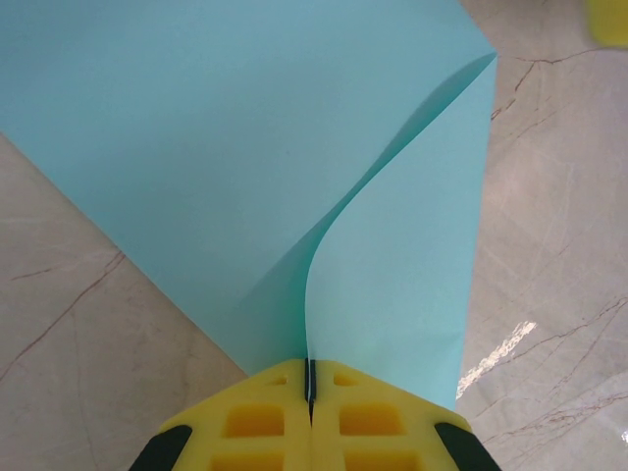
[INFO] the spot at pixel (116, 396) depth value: 8.2 cm
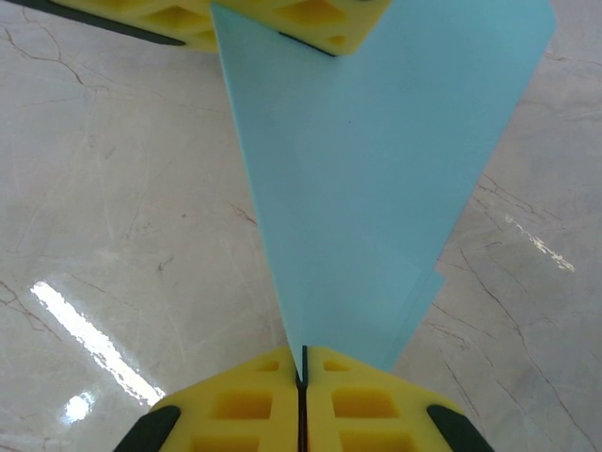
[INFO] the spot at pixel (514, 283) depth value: 11.1 cm
